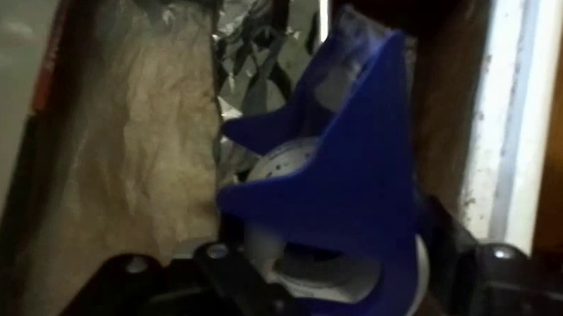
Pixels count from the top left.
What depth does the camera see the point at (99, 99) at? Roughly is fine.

27 centimetres

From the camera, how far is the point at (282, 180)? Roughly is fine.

13 centimetres

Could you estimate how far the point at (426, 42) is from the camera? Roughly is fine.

29 centimetres

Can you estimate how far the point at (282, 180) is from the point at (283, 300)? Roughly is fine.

4 centimetres

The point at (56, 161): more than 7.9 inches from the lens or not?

yep

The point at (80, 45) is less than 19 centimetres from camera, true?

nope

